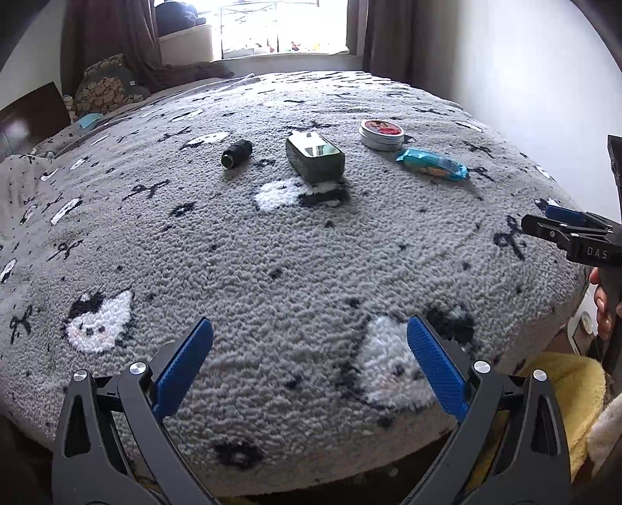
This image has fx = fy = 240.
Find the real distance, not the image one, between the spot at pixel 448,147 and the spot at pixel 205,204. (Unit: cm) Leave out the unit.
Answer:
40.5
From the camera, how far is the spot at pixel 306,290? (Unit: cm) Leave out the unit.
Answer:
16.3
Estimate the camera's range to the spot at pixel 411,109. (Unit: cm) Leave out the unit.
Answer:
50.6
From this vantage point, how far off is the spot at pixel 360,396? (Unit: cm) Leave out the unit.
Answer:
12.1
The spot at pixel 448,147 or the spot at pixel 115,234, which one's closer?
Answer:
spot at pixel 115,234
